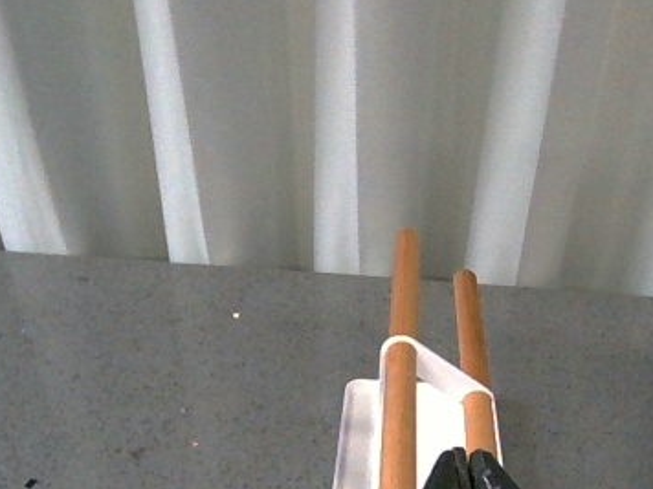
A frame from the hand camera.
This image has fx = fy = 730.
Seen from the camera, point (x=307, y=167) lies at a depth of 673mm.
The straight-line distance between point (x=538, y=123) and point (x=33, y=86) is 414mm.
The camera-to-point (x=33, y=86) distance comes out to 639mm.
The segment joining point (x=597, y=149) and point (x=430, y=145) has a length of 142mm.
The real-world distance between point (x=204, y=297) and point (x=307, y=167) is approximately 148mm.
